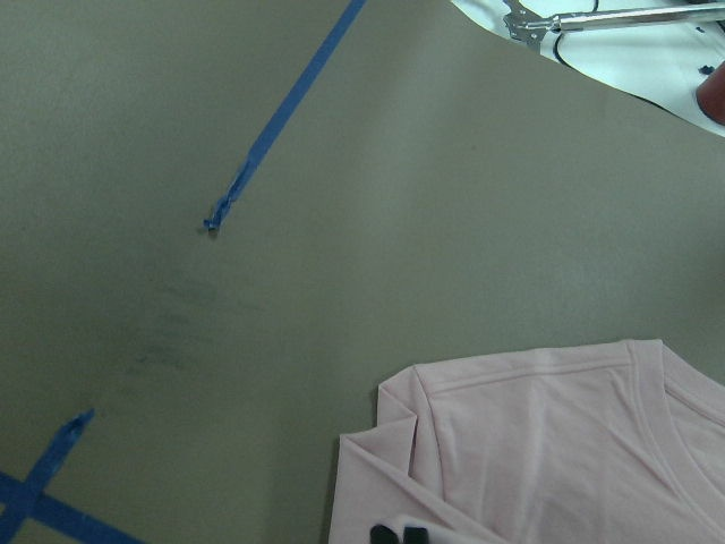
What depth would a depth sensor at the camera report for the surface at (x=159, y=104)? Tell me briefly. 0.327 metres, roughly.
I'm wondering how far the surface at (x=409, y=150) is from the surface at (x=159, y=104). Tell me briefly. That's roughly 0.160 metres.
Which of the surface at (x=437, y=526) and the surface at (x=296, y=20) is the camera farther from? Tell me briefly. The surface at (x=296, y=20), I'd say.
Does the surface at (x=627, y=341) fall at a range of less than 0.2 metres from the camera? No.
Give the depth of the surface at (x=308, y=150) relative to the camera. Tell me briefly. Maybe 0.332 metres.
